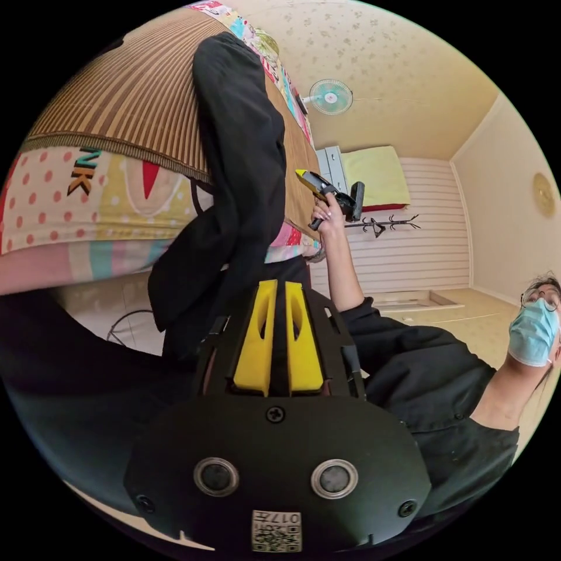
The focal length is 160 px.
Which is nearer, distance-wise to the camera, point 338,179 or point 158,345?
point 158,345

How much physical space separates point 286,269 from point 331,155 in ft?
8.814

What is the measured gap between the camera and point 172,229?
0.634 ft

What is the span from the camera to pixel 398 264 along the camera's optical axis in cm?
257.0

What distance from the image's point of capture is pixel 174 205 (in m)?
0.178

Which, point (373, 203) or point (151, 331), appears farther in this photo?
point (373, 203)

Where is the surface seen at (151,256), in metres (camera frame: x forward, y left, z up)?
(0.198, 0.197, 0.046)

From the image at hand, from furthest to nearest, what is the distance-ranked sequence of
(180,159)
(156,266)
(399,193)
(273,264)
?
(399,193) > (273,264) > (156,266) > (180,159)

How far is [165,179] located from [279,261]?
0.528 m

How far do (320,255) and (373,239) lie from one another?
81.70 inches

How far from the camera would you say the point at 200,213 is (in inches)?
8.51

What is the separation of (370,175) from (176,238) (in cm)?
303.4

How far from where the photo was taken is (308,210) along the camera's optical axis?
851mm

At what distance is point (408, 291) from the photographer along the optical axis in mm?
2600

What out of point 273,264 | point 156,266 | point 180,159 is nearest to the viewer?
point 180,159

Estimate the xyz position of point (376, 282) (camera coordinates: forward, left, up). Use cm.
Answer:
(280.6, -174.8, 8.4)

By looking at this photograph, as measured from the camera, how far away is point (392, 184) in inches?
79.82

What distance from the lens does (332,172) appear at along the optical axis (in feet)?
7.255

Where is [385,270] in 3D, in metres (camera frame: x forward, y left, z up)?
(2.685, -1.900, 0.297)

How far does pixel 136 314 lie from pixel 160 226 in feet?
2.423

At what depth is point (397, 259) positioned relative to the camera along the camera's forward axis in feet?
8.380

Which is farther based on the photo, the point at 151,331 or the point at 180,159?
the point at 151,331

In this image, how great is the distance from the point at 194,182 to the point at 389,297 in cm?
335.8
